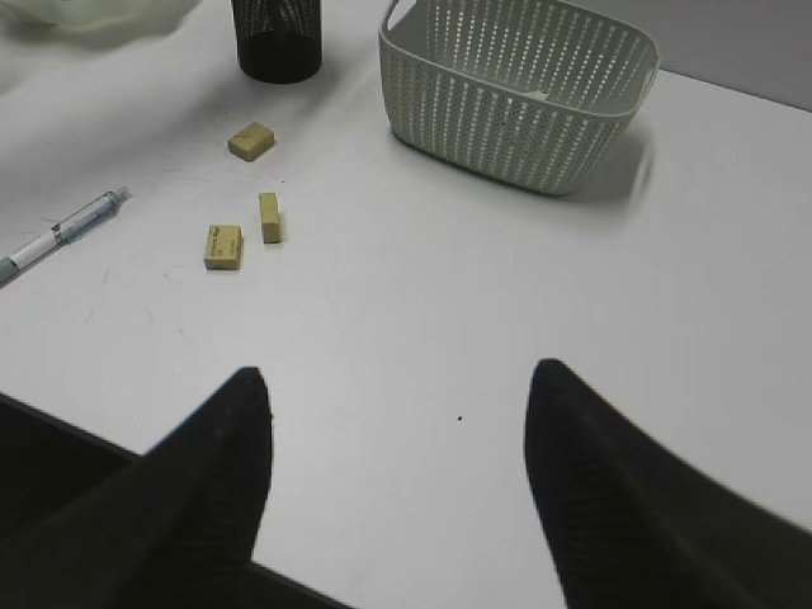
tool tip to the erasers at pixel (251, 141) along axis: 40 centimeters
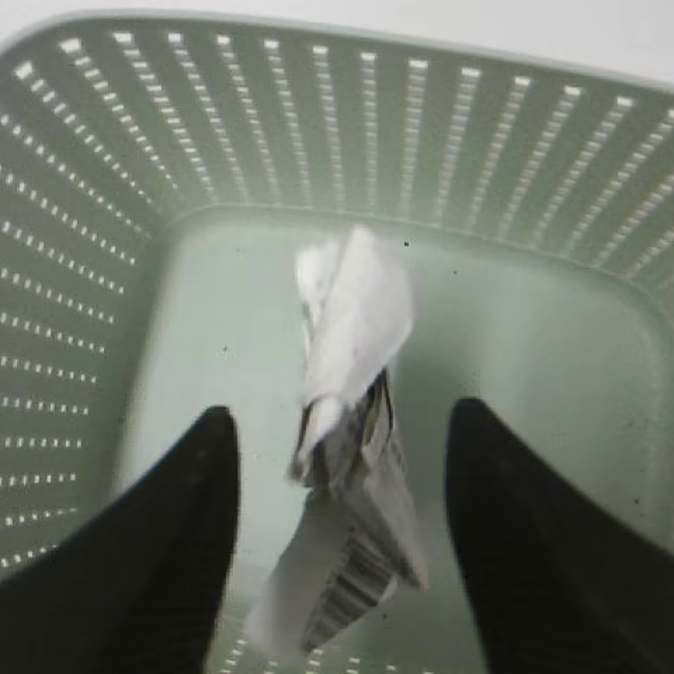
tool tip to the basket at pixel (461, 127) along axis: 7 centimeters
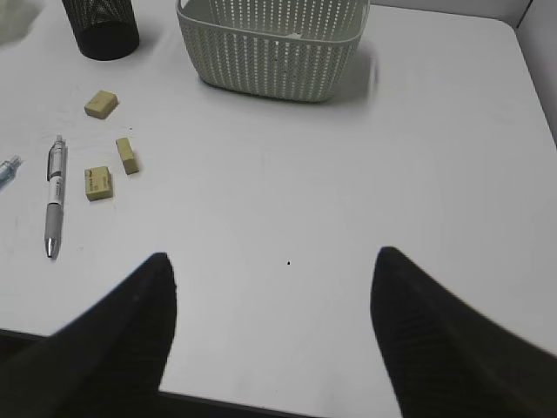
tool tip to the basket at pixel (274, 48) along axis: 36 centimeters
